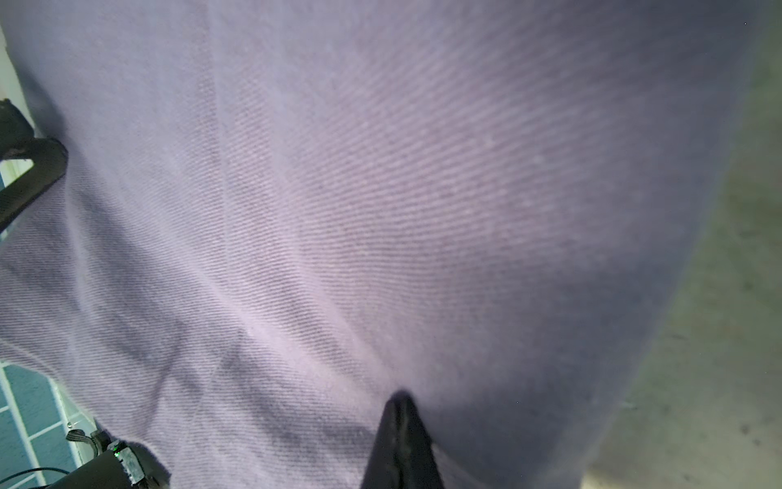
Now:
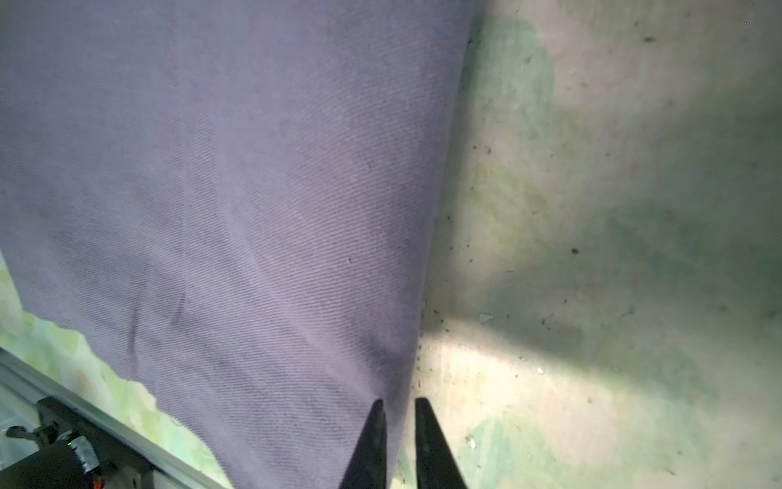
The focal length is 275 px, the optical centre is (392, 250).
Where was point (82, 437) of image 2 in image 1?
[128, 448]
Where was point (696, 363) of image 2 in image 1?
out of view
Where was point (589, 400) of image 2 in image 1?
out of view
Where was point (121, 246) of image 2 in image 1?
[115, 285]
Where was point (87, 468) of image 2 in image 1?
[133, 481]
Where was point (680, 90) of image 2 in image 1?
out of view
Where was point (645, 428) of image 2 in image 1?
out of view
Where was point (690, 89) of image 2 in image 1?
out of view
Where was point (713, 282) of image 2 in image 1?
out of view
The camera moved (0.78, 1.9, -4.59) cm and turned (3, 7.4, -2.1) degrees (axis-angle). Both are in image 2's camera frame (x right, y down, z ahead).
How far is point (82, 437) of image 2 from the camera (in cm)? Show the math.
Same point in image 1: (128, 448)
Lens distortion: small, but non-square pixels can throw off triangulation
Depth by eye ≈ 28.6 cm
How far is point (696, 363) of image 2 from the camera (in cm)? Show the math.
Same point in image 1: out of view, so can't triangulate
Depth by eye ≈ 10.1 cm
